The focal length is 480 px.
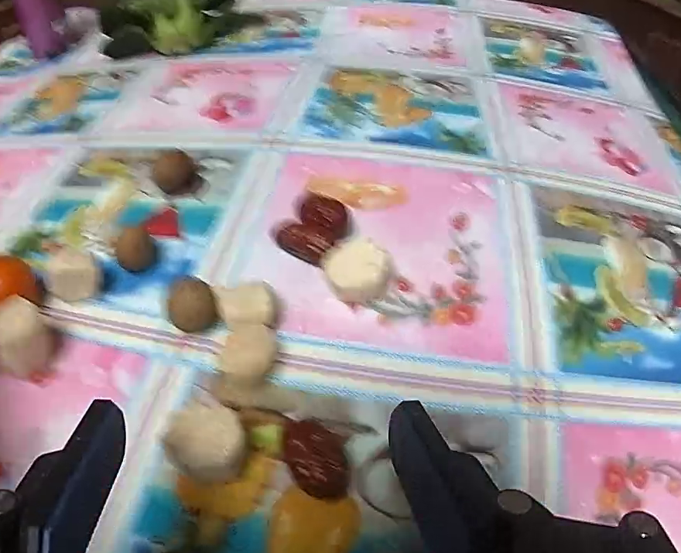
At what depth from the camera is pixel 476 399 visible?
0.543 feet

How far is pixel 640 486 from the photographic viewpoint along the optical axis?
13.8 cm

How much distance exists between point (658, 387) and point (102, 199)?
0.296m

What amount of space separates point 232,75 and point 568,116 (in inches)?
10.45

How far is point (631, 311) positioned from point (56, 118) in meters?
0.410

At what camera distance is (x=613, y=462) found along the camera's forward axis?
0.146 metres

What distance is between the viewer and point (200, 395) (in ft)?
0.536

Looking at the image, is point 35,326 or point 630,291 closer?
point 35,326

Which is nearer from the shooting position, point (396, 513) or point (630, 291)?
point (396, 513)

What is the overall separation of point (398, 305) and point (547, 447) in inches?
3.27

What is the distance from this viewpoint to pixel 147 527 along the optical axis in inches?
5.02

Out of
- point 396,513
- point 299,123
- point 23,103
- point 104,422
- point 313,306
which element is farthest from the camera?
point 23,103

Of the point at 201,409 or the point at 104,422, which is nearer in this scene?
the point at 104,422

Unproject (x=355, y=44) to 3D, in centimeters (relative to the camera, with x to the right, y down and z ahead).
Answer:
(2.0, -21.0, 39.8)

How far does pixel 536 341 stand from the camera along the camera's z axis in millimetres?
183

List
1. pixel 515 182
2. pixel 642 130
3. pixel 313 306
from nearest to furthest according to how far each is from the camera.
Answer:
1. pixel 313 306
2. pixel 515 182
3. pixel 642 130

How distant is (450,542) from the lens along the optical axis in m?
0.074

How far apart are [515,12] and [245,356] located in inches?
19.00

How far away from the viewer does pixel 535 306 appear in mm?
195

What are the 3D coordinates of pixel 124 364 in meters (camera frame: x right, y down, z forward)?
(-0.084, 0.035, 0.170)

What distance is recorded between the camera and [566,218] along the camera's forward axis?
236 millimetres

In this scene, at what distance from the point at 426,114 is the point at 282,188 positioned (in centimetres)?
12.4

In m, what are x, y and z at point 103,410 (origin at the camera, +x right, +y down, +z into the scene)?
(-0.052, 0.031, 0.095)
